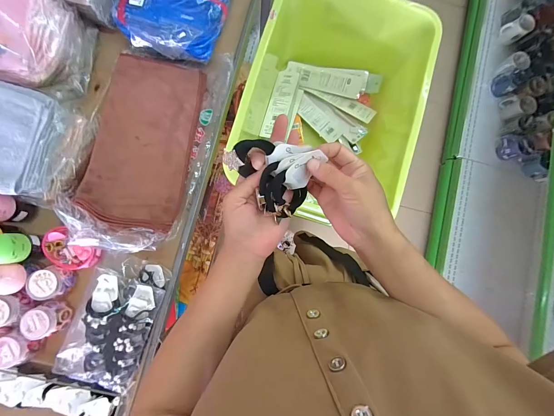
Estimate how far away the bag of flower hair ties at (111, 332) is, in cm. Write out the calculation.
Opposite edges: (133, 258), (86, 383)
Physical size ≈ 25.1 cm
Size in the image = sqrt((133 - 86)^2 + (383 - 258)^2) = 134 px
Focal length ≈ 270 px
Distance from the camera = focal length * physical size / size in the image = 270 * 25.1 / 134 = 50.6 cm
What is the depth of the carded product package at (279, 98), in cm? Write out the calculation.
Opposite edges: (289, 67), (267, 137)
Physical size ≈ 23.0 cm
Size in the image = sqrt((289 - 267)^2 + (137 - 67)^2) = 73 px
Distance from the camera = focal length * physical size / size in the image = 270 * 23.0 / 73 = 85.1 cm
